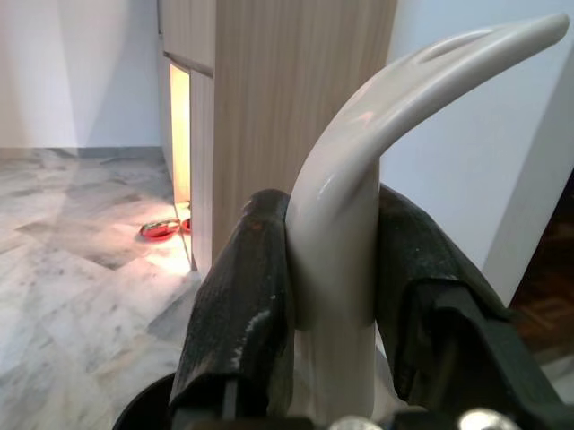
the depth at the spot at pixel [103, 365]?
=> Maybe 102.6 centimeters.
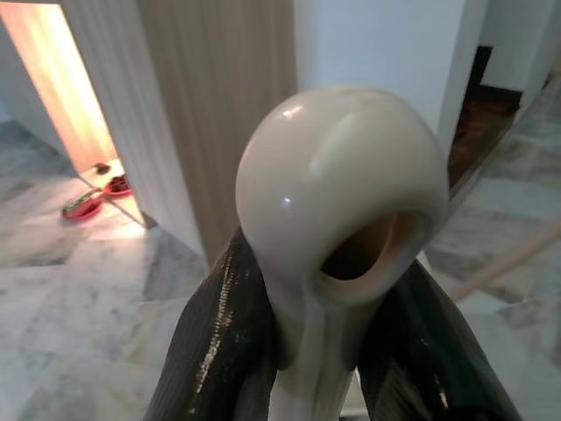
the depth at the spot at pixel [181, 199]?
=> Maybe 100.2 centimeters.
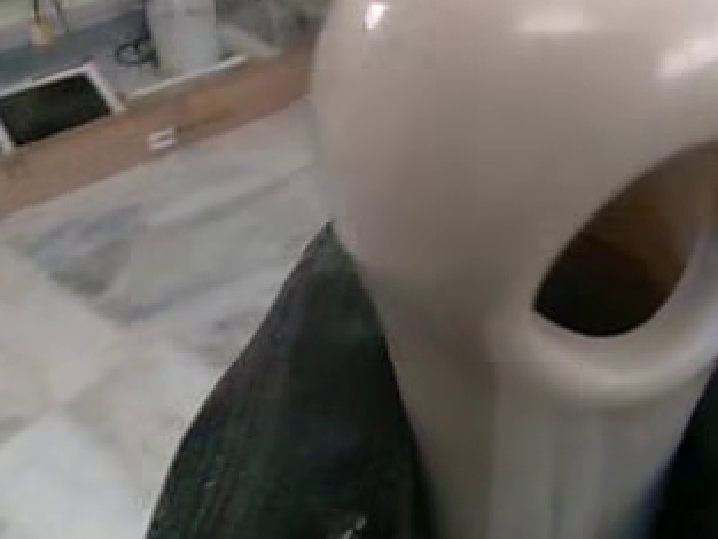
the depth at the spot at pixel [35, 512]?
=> Maybe 115.6 centimeters.
